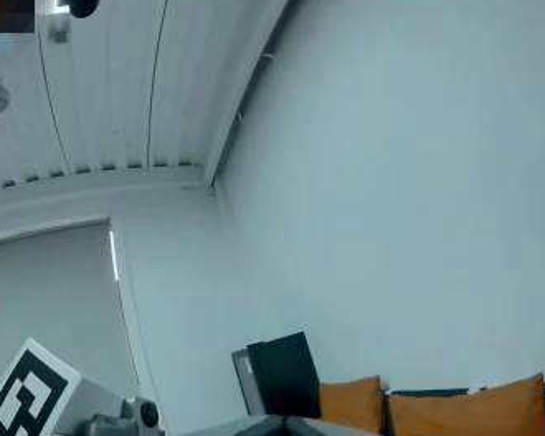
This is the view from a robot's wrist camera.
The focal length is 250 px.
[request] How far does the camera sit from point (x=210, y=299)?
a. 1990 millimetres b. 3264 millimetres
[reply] a
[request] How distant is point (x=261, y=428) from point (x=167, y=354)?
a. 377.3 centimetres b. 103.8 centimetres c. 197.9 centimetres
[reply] c
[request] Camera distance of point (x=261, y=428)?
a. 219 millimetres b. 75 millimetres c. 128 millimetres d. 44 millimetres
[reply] b
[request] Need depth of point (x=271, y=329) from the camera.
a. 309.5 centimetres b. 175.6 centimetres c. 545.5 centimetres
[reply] b
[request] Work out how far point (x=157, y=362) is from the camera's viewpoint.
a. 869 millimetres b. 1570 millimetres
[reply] b
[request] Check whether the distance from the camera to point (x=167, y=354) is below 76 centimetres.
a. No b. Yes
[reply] a
